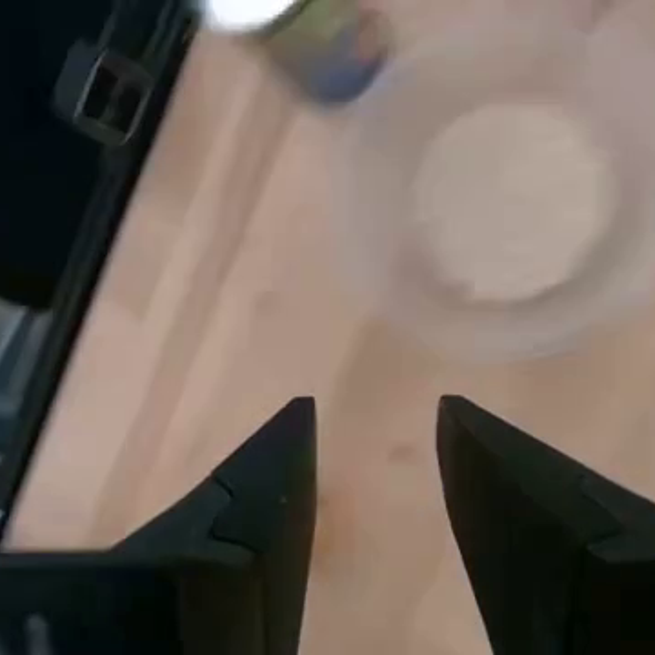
What's the left/right, up/down, in/out move that gets the jaws onto the white-topped can at (x=322, y=37)?
Answer: Head 13 mm left, 85 mm up and 203 mm forward.
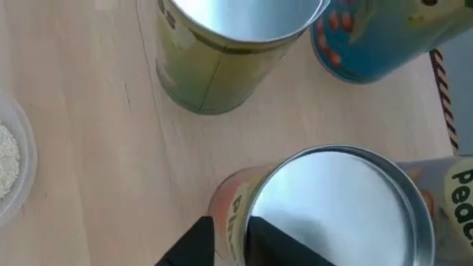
What's the left/right, up/down, in/out move that gets the jaws onto the blue-green can at (x=371, y=33)?
Answer: Head 84 mm right, 68 mm up and 93 mm forward.
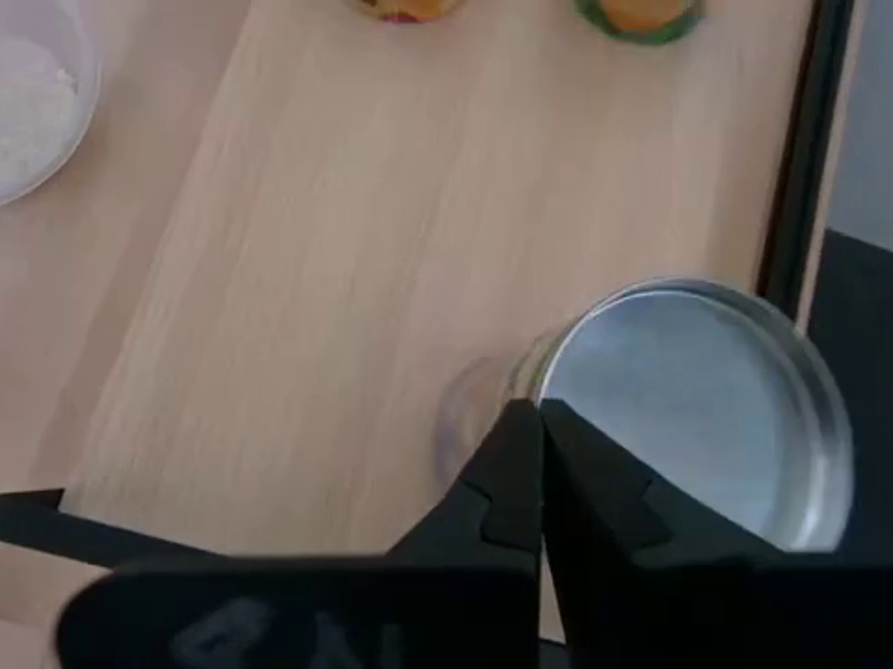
What's the left/right, up/down, in/out move that gets the jaws onto the round grey-topped can at (x=683, y=365)?
Answer: Head 34 mm right, 5 mm up and 20 mm forward.
